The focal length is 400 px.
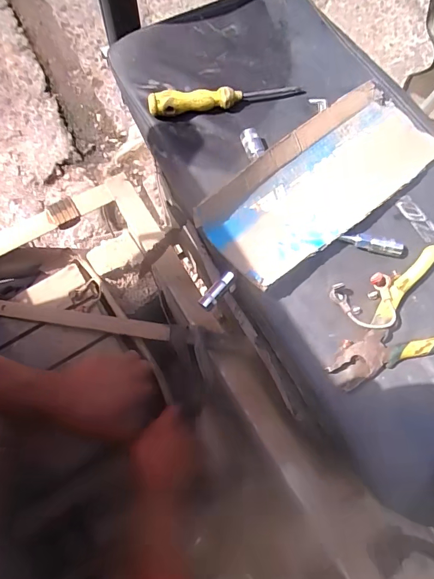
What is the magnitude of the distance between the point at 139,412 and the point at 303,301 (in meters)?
0.28

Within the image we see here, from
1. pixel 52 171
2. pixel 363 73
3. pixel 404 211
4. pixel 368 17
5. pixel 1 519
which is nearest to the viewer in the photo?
pixel 404 211

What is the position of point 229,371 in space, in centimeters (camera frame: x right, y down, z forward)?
(1.9, 12.4, 60.9)

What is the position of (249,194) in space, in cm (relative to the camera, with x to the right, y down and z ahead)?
(3.8, -11.1, 47.1)

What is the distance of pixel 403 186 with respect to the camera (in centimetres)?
49.2

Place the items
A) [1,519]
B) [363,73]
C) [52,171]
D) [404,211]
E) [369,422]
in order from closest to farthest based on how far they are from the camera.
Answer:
[369,422]
[404,211]
[363,73]
[1,519]
[52,171]

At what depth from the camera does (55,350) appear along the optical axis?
678mm

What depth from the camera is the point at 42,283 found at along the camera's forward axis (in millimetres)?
720

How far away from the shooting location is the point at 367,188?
1.573 feet

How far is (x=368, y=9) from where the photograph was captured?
1.57 meters

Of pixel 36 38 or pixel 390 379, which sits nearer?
pixel 390 379

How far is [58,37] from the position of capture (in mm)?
1630

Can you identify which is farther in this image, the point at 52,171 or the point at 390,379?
the point at 52,171

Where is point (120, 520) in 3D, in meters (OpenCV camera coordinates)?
(-0.146, 0.351, 0.613)

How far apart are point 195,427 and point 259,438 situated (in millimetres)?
103

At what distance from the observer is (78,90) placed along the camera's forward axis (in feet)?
4.81

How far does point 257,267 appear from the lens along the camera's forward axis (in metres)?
0.43

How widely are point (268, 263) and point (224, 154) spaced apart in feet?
0.56

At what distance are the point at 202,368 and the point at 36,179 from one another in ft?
3.42

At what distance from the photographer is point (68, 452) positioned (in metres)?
0.64

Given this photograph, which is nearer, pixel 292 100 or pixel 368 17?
pixel 292 100

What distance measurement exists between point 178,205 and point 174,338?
0.20 metres

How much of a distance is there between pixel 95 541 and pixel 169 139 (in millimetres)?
592
